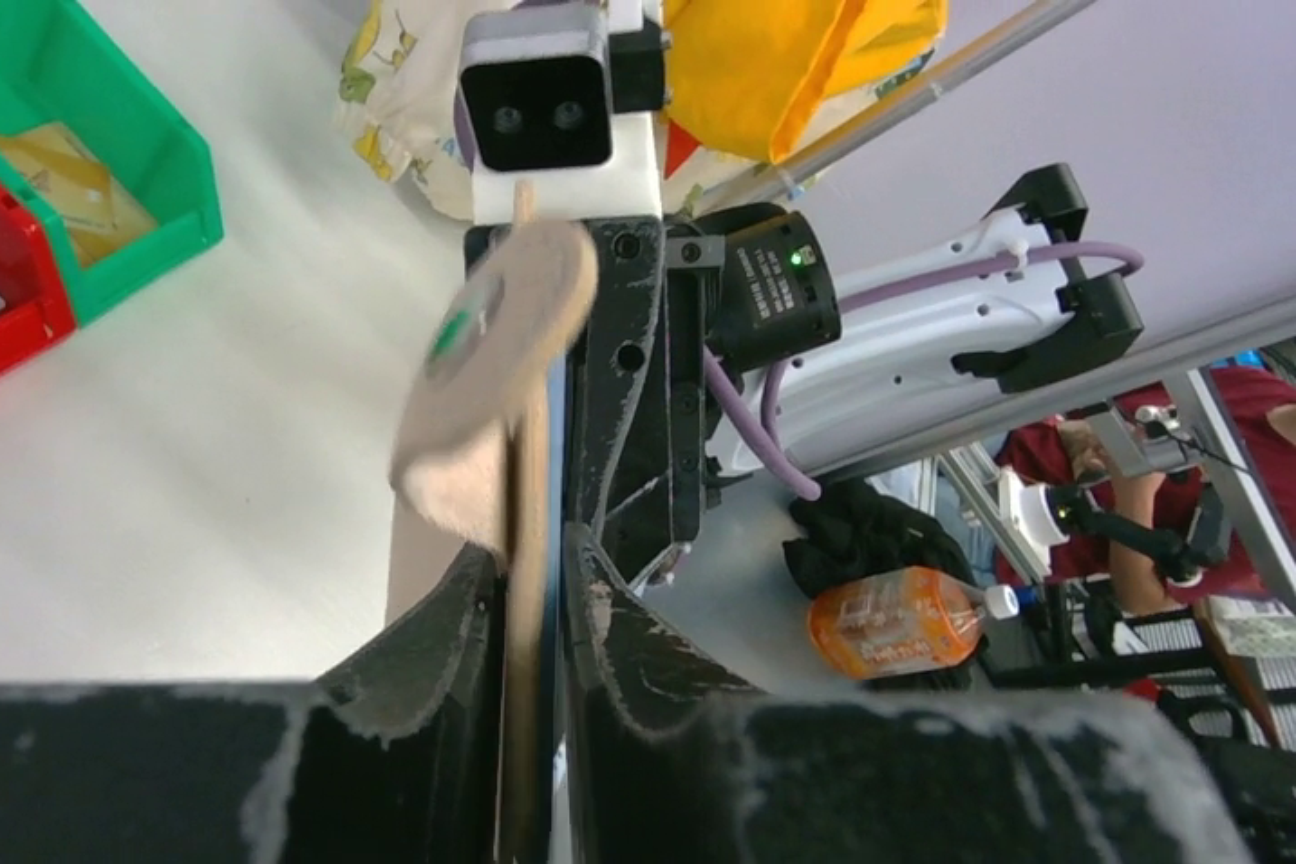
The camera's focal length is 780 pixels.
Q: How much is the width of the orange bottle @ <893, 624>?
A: about 4.1 inches
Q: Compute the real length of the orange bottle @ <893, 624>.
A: about 8.1 inches
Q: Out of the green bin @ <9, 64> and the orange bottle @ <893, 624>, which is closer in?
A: the green bin
